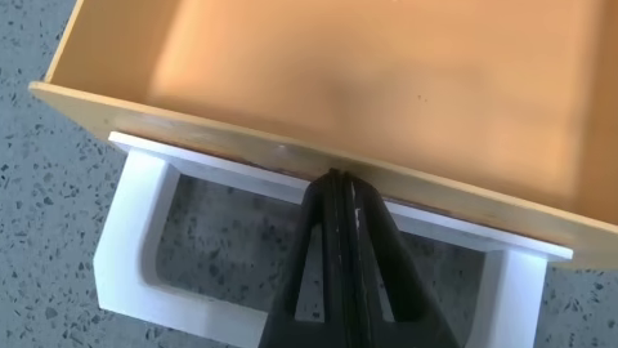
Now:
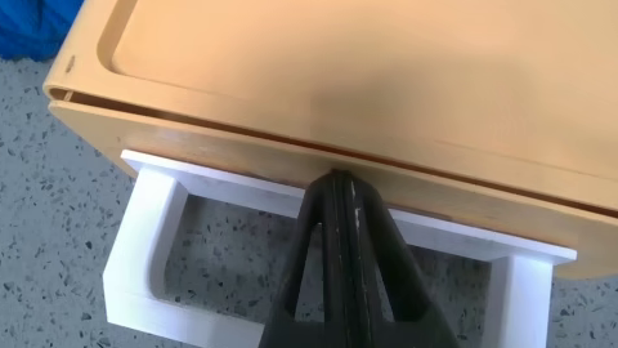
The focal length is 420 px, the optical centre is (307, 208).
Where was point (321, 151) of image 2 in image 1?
moved
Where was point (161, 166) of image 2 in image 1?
moved
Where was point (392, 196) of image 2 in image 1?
moved
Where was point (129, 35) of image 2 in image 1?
out of view
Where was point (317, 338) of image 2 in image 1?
on the gripper
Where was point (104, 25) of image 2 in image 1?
out of view
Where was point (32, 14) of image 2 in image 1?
out of view
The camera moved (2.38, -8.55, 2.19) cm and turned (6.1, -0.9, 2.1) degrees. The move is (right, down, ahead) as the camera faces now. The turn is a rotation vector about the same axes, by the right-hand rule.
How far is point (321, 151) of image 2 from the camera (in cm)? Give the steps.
In image 1: it moved, so can't triangulate
Depth ≈ 11.6 cm
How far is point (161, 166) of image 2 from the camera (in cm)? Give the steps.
In image 1: it moved, so can't triangulate
Depth ≈ 14.2 cm
